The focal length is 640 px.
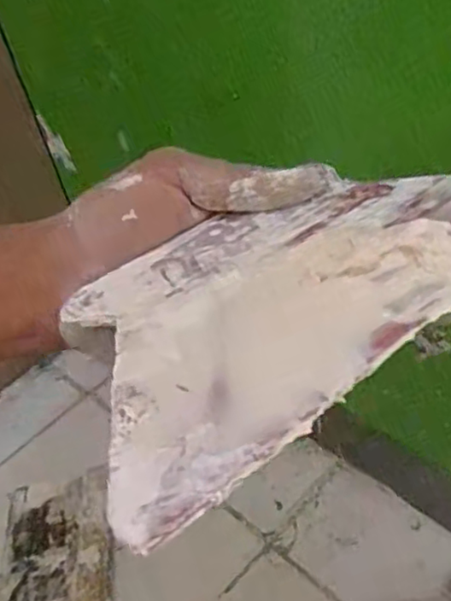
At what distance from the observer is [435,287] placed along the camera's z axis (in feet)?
0.70

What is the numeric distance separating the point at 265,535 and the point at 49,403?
1.064ft

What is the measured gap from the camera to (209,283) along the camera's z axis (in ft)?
0.82

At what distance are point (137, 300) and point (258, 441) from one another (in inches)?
3.88

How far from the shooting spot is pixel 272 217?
286 mm

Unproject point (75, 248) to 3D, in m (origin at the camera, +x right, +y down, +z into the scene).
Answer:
(-0.064, -0.022, 0.289)

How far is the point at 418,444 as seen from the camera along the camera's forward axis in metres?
0.55

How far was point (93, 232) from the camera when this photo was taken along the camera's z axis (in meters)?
0.29

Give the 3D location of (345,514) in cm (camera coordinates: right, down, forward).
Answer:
(12.3, 21.8, 63.7)

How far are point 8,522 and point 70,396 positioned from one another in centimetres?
17.0

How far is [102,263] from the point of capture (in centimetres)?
29.0

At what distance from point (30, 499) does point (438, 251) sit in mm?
610

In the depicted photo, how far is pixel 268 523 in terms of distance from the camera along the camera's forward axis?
655 mm

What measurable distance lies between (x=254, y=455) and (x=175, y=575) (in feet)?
1.70

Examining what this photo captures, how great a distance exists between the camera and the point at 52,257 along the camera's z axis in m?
0.29

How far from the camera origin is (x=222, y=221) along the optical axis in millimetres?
291

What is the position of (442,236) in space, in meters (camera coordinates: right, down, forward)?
(0.079, -0.023, 0.226)

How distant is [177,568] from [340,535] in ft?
0.54
